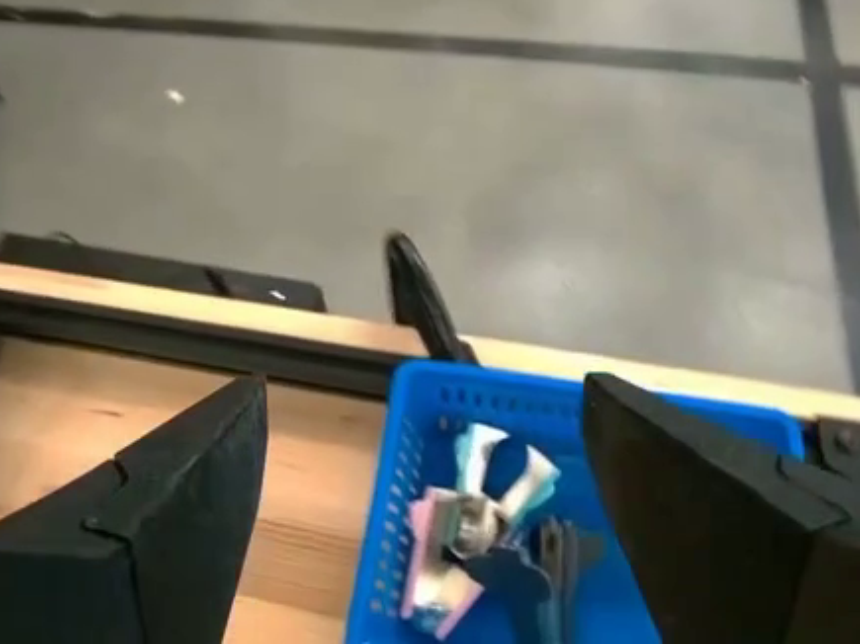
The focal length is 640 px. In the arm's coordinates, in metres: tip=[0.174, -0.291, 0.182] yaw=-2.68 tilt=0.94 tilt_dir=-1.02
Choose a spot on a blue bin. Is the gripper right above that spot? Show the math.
Blue bin: at (447, 396)
Where the gripper would land: (456, 568)
Gap right in the image ≈ 0.001 m
Gap up in the image ≈ 0.067 m
Image right, in the arm's axes = (cos(yaw), sin(yaw)) = (cos(-2.68), sin(-2.68)) = (-0.895, -0.445)
Image up, in the arm's axes = (-sin(yaw), cos(yaw)) = (0.445, -0.895)
Move = gap right × image right + gap up × image up = 0.001 × (-0.895, -0.445) + 0.067 × (0.445, -0.895) = (0.029, -0.060) m
Target = tip + move = (0.174, -0.291) + (0.029, -0.060) = (0.203, -0.351) m
Distance to move = √(0.029² + (-0.060)²) = 0.067 m
Lined up (within 0.02 m)? 0.067 ≥ 0.02, so no
